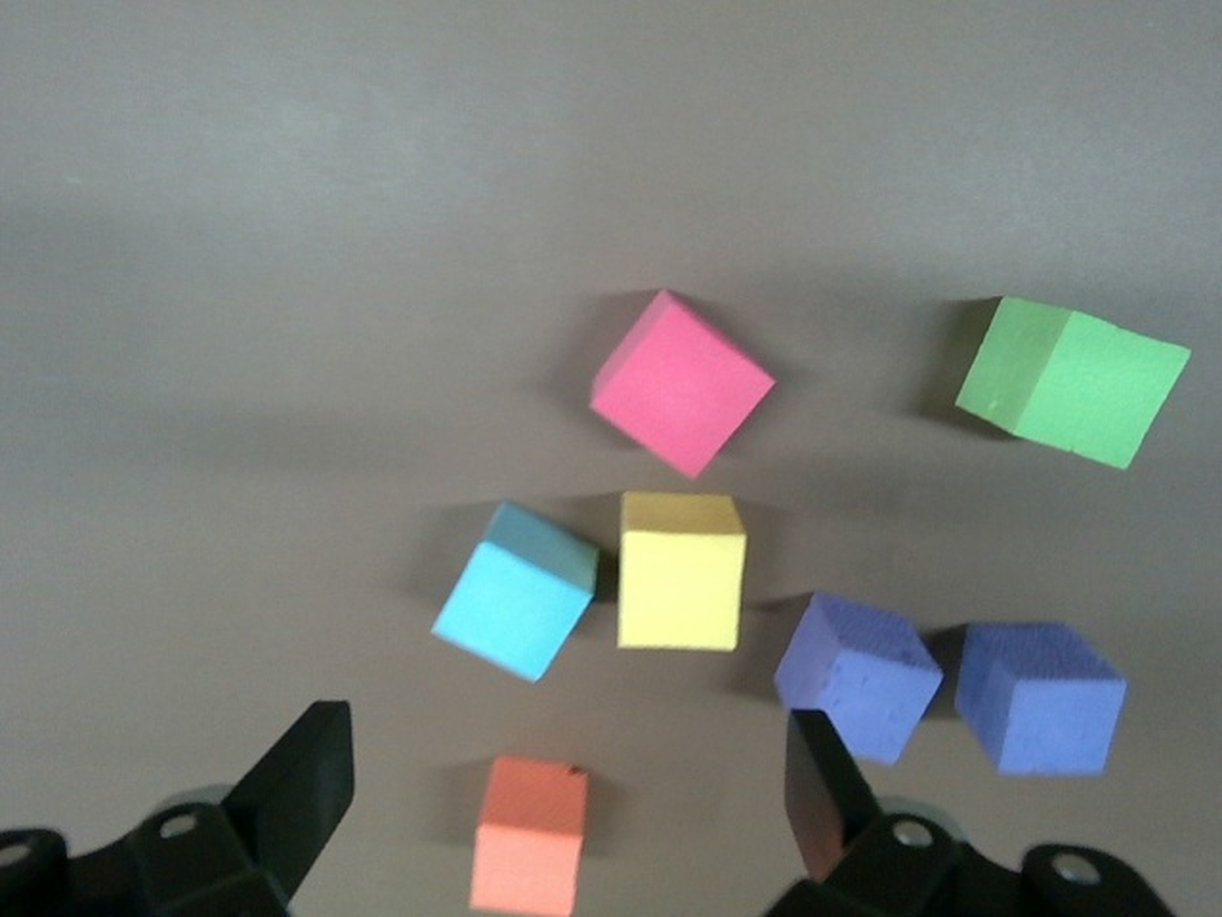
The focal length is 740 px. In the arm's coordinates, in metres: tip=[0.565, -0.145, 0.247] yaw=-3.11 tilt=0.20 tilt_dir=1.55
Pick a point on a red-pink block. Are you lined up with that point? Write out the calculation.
Red-pink block: pixel (676, 386)
Where the gripper would land: (603, 447)
Error right in the picture ~ 0.036 m
Error up in the picture ~ 0.045 m
Picture right, in the arm's axes = (cos(yaw), sin(yaw)) = (cos(-3.11), sin(-3.11)) = (-1.000, -0.032)
Picture up, in the arm's axes = (-sin(yaw), cos(yaw)) = (0.032, -1.000)
Move = error right * picture right + error up * picture up = 0.036 * (-1.000, -0.032) + 0.045 * (0.032, -1.000) = (-0.035, -0.046) m
New position = tip + move = (0.565, -0.145) + (-0.035, -0.046) = (0.530, -0.191) m
Length of the move = sqrt((-0.035)**2 + (-0.046)**2) = 0.058 m
Lined up (within 0.02 m)? 0.058 >= 0.02, so no
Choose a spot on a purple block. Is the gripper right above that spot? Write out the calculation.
Purple block: pixel (860, 663)
Where the gripper would land: (603, 447)
Error right in the picture ~ 0.134 m
Error up in the picture ~ -0.103 m
Picture right, in the arm's axes = (cos(yaw), sin(yaw)) = (cos(-3.11), sin(-3.11)) = (-1.000, -0.032)
Picture up, in the arm's axes = (-sin(yaw), cos(yaw)) = (0.032, -1.000)
Move = error right * picture right + error up * picture up = 0.134 * (-1.000, -0.032) + (-0.103) * (0.032, -1.000) = (-0.137, 0.099) m
New position = tip + move = (0.565, -0.145) + (-0.137, 0.099) = (0.428, -0.046) m
Length of the move = sqrt((-0.137)**2 + 0.099**2) = 0.169 m
Lined up (within 0.02 m)? 0.169 >= 0.02, so no
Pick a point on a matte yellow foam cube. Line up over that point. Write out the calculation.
Matte yellow foam cube: pixel (680, 539)
Where the gripper would land: (603, 447)
Error right in the picture ~ 0.039 m
Error up in the picture ~ -0.031 m
Picture right, in the arm's axes = (cos(yaw), sin(yaw)) = (cos(-3.11), sin(-3.11)) = (-1.000, -0.032)
Picture up, in the arm's axes = (-sin(yaw), cos(yaw)) = (0.032, -1.000)
Move = error right * picture right + error up * picture up = 0.039 * (-1.000, -0.032) + (-0.031) * (0.032, -1.000) = (-0.040, 0.030) m
New position = tip + move = (0.565, -0.145) + (-0.040, 0.030) = (0.525, -0.115) m
Length of the move = sqrt((-0.040)**2 + 0.030**2) = 0.050 m
Lined up before the move (within 0.02 m)? 0.050 >= 0.02, so no
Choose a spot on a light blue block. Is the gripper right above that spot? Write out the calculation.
Light blue block: pixel (524, 591)
Where the gripper would land: (603, 447)
Error right in the picture ~ -0.039 m
Error up in the picture ~ -0.059 m
Picture right, in the arm's axes = (cos(yaw), sin(yaw)) = (cos(-3.11), sin(-3.11)) = (-1.000, -0.032)
Picture up, in the arm's axes = (-sin(yaw), cos(yaw)) = (0.032, -1.000)
Move = error right * picture right + error up * picture up = -0.039 * (-1.000, -0.032) + (-0.059) * (0.032, -1.000) = (0.037, 0.060) m
New position = tip + move = (0.565, -0.145) + (0.037, 0.060) = (0.602, -0.085) m
Length of the move = sqrt(0.037**2 + 0.060**2) = 0.070 m
Lined up (within 0.02 m)? 0.070 >= 0.02, so no
